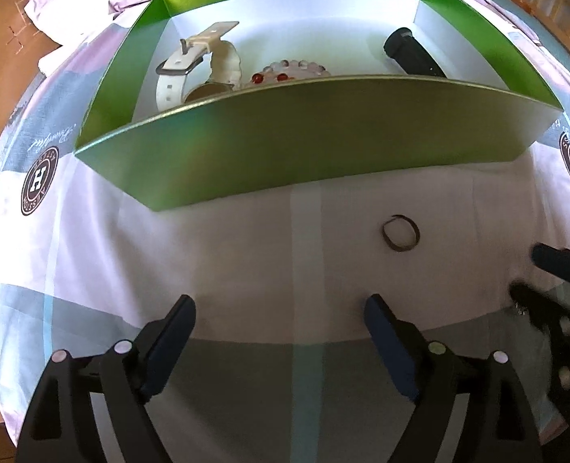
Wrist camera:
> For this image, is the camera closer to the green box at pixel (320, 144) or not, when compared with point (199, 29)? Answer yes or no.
yes
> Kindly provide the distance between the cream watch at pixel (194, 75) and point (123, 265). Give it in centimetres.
It's about 15.9 centimetres.
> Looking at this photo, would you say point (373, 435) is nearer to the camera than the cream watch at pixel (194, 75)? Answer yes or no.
yes
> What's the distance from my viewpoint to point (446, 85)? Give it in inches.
Roughly 2.6 inches.
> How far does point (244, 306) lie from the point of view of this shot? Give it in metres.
I'd say 0.118 metres.
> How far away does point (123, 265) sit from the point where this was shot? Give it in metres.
Maybe 0.128 metres.
